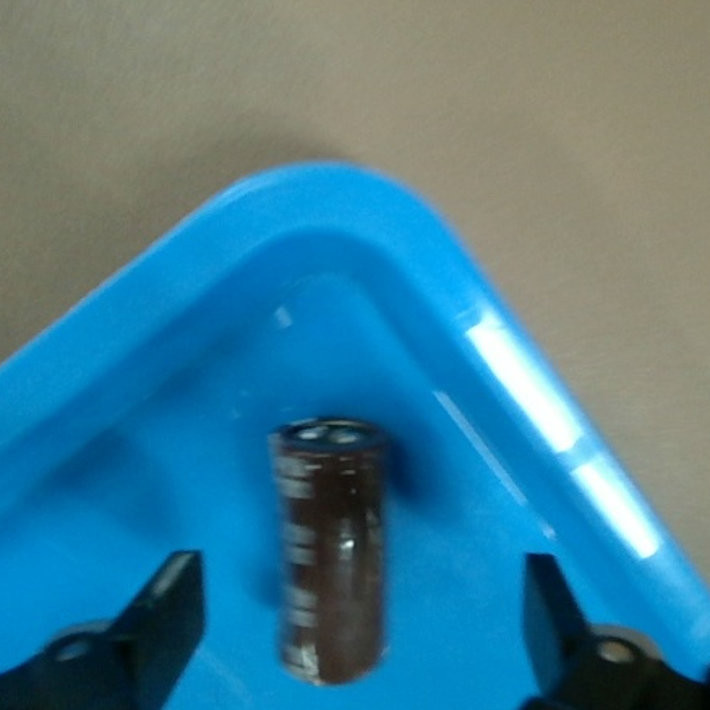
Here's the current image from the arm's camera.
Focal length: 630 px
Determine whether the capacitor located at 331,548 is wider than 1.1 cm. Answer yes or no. Yes
